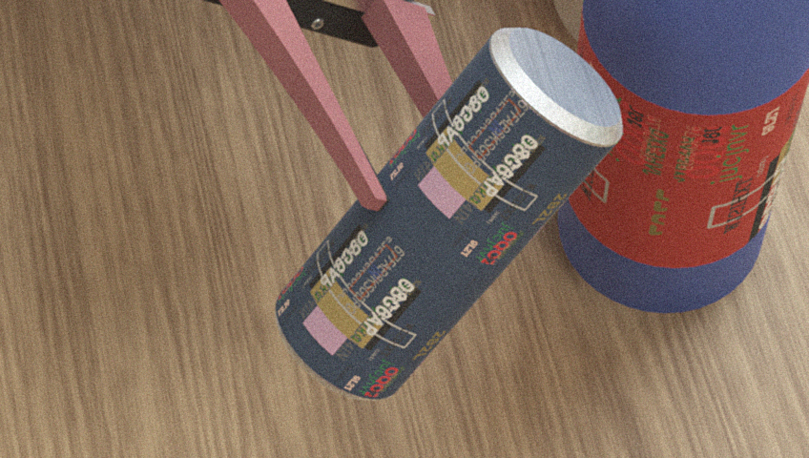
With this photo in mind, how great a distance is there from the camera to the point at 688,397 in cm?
90.5

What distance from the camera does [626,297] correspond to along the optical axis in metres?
0.919

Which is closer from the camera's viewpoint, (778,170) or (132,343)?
(778,170)

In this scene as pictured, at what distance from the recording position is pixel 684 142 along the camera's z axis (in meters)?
0.807

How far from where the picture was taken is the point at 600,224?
88.5 cm

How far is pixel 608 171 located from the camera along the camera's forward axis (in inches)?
33.41

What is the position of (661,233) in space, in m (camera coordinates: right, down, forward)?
(0.101, 0.002, 0.866)

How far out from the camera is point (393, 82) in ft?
3.219

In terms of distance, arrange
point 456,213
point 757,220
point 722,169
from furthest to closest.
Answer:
1. point 757,220
2. point 722,169
3. point 456,213

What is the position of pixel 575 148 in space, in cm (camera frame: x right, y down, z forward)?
(5.4, -2.5, 69.4)

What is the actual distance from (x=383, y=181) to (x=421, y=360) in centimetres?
6.7

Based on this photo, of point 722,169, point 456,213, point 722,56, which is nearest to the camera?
point 456,213

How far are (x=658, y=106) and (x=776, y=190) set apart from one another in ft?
0.365

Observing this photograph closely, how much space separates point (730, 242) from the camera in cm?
88.2

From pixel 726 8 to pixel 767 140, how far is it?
0.101 metres

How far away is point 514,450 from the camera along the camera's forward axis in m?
0.894

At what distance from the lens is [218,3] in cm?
80.1

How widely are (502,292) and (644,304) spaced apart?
60 mm

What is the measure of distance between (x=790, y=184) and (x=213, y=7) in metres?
0.270

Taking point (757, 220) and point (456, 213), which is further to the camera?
point (757, 220)

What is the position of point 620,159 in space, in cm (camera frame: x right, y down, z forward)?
(8.2, -2.6, 83.5)

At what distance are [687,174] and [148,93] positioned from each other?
0.887 ft
